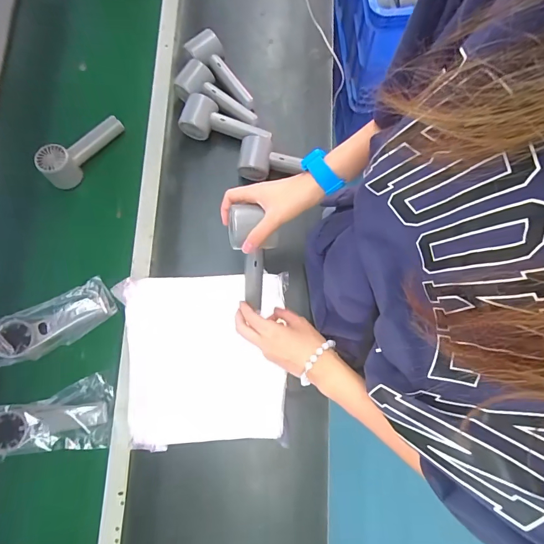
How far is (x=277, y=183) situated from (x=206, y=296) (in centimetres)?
25.7

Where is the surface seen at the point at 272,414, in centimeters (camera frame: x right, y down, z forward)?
(0.0, 21.9, 57.5)

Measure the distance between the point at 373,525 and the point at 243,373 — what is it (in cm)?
115.5

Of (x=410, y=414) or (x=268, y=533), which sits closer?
(x=410, y=414)

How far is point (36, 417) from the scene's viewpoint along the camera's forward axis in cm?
54.7

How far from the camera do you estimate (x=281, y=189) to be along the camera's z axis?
439 mm

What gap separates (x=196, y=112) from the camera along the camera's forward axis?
629 mm

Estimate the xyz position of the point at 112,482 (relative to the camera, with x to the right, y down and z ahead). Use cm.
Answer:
(-23.9, 31.6, 55.9)

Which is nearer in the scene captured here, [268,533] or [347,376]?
[347,376]

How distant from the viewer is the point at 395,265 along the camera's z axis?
0.330m

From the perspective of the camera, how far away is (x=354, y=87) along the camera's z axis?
1.044m

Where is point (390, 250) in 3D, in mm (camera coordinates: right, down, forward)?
(106, -19, 333)

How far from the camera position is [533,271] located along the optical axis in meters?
0.194

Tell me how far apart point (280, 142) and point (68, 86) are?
39.5cm

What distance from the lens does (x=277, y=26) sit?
723 millimetres

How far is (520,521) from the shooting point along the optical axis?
21.5 cm

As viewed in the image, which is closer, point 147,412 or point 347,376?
point 347,376

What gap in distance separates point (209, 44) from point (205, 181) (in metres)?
0.240

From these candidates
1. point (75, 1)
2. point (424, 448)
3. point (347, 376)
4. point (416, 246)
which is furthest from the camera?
point (75, 1)

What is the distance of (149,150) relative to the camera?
0.675m

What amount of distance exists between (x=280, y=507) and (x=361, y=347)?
353 mm

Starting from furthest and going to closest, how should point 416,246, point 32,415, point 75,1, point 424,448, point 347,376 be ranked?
point 75,1, point 32,415, point 347,376, point 416,246, point 424,448

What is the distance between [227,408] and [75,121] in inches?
23.40
